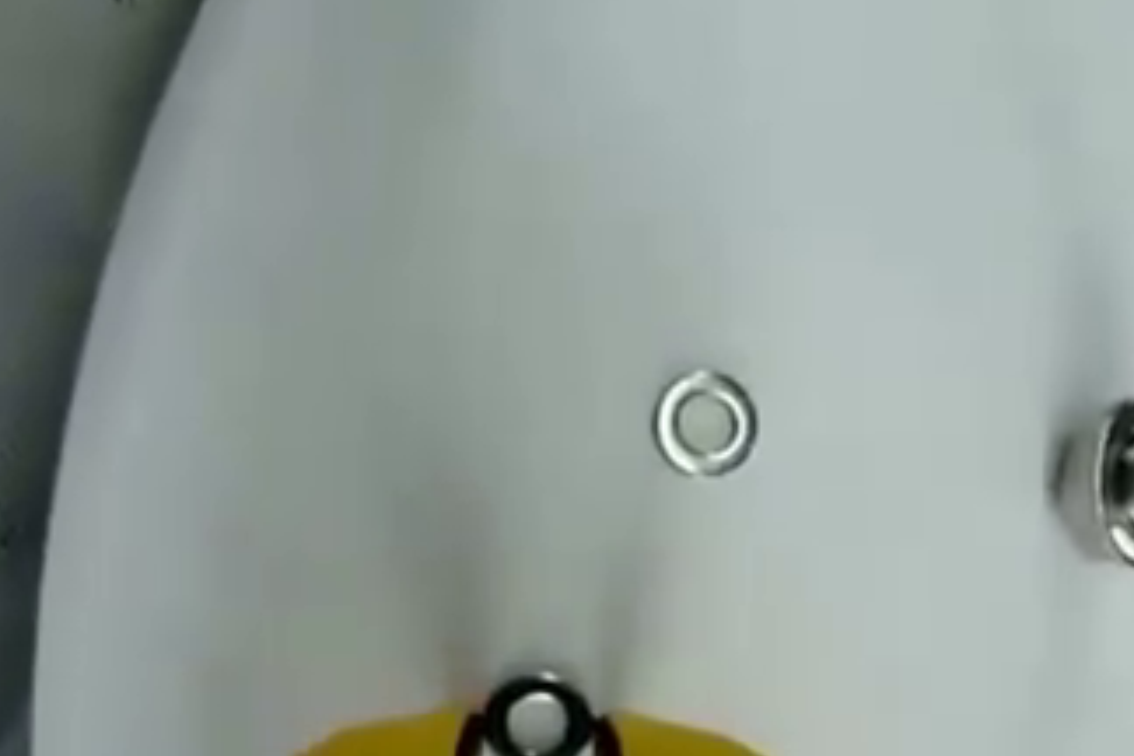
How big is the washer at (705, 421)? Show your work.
Actual span ≈ 2.0 cm
Edge pixels: (665, 462), (740, 388)
Span in pixels = sqrt((740 - 665)^2 + (462 - 388)^2) = 105 px
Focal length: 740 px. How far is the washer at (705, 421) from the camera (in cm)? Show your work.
Depth = focal length * actual span / span in pixels = 740 * 2.0 / 105 = 14.1 cm
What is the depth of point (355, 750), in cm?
8.9
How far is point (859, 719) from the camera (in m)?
0.121
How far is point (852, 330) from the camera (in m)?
0.134
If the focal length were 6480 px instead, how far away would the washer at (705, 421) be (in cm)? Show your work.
Depth = focal length * actual span / span in pixels = 6480 * 2.0 / 105 = 123.4 cm
